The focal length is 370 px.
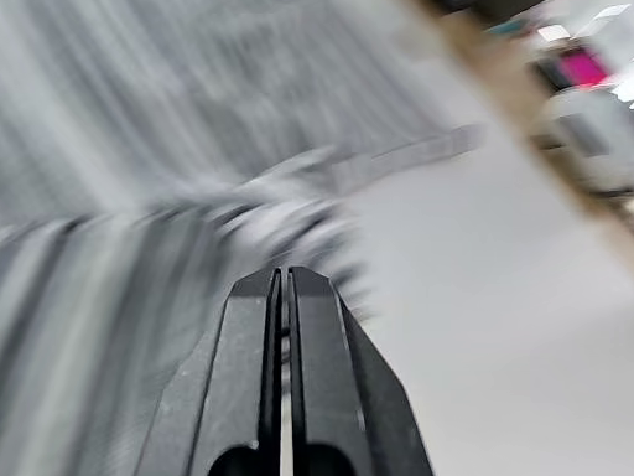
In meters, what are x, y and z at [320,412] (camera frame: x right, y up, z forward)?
(0.000, -0.027, 0.057)

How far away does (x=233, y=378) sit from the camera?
0.061 metres

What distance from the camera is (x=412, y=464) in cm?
5.4

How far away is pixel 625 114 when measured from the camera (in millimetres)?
572

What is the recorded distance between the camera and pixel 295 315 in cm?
7.2

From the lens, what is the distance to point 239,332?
2.69 inches

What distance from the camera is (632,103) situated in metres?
0.588

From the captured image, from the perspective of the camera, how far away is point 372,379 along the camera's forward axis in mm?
63

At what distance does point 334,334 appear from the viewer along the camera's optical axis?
6.9 centimetres

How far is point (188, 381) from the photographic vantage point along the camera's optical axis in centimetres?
6.0
